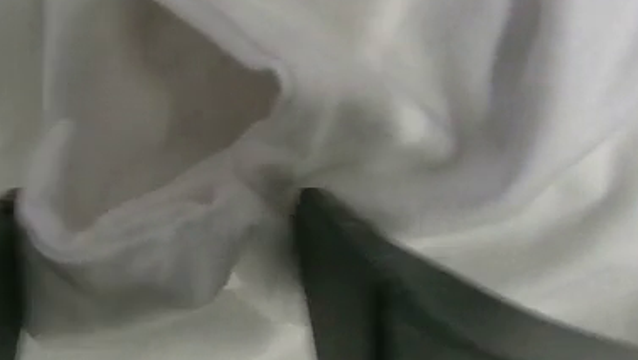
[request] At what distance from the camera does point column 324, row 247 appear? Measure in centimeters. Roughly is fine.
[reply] 12cm.
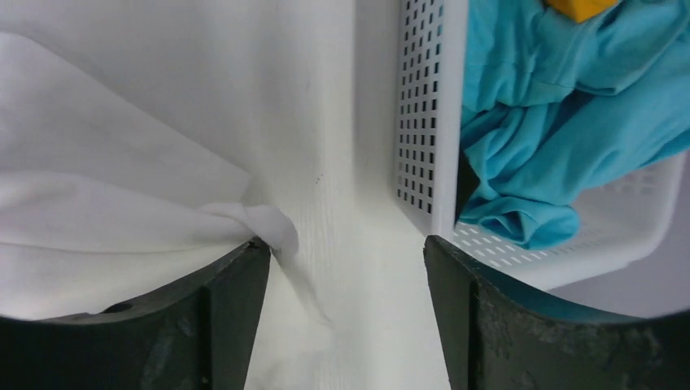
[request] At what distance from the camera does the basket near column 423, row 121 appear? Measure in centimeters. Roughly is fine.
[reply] 21cm.
